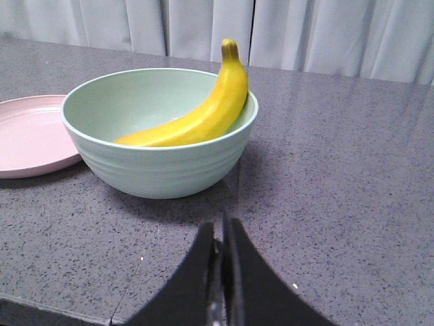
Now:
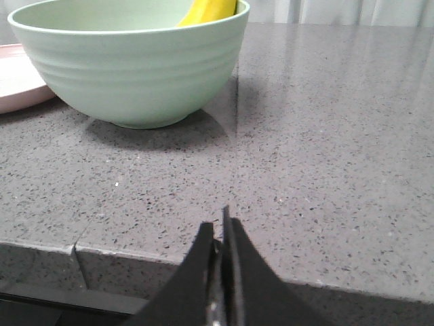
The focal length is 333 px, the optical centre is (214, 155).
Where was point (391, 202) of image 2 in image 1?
[361, 292]
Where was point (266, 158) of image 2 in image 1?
[264, 238]
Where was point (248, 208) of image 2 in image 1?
hidden
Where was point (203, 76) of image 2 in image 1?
[216, 168]
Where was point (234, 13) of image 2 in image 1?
[245, 102]
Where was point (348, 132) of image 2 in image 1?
[335, 212]
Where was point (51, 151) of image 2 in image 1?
[87, 219]
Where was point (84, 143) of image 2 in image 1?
[113, 211]
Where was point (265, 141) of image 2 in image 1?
[264, 218]
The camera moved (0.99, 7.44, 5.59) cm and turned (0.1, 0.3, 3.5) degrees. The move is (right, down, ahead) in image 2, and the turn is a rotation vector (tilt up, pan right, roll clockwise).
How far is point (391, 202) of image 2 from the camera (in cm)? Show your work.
Match in image 1: (361, 292)
Lens distortion: small
Corrected for the turn = (361, 292) rotated by (-0.1, -0.3, -3.5) degrees = (367, 283)
Parallax in y = 283 − 202 = 81 px
Pixels from centre = 283 − 155 = 128 px
Depth = (focal length × move down − pixels from centre × move ahead) / parallax = (333 × 7.44 − 128 × 5.59) / 81 = (2477.52 − 715.52) / 81 = 1762 / 81 = 21.8 cm
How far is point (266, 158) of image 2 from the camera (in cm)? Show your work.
Match in image 1: (264, 238)
Lens distortion: small
Corrected for the turn = (264, 238) rotated by (-0.1, -0.3, -3.5) degrees = (267, 235)
Parallax in y = 235 − 158 = 77 px
Pixels from centre = 235 − 155 = 80 px
Depth = (focal length × move down − pixels from centre × move ahead) / parallax = (333 × 7.44 − 80 × 5.59) / 77 = (2477.52 − 447.2) / 77 = 2030.32 / 77 = 26.4 cm
